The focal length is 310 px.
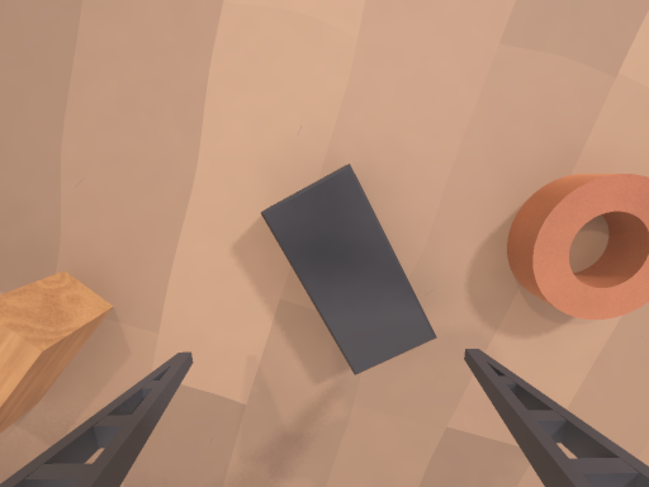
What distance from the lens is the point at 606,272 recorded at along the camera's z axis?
139 mm

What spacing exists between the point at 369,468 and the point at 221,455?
8.3 cm

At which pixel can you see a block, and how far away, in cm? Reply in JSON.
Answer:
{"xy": [349, 270], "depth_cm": 12.8}

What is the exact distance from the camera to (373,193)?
0.141 metres

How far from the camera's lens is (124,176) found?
14.1 cm

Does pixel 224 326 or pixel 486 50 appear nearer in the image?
pixel 486 50

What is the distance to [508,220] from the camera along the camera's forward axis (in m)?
0.143

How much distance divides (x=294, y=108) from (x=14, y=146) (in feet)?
0.409

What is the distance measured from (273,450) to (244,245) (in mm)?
117

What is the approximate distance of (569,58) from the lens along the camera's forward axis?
128 mm

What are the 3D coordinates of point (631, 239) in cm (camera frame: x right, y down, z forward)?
(13.1, -0.2, 13.3)

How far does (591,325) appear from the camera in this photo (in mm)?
155

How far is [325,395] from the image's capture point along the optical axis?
16.5 centimetres

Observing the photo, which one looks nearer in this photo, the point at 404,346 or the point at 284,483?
the point at 404,346

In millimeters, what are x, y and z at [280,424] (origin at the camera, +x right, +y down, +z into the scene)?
(-24, 98, 169)

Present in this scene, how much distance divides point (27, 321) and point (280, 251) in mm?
101

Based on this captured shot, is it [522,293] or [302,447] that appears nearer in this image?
[522,293]

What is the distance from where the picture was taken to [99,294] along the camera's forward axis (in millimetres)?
154
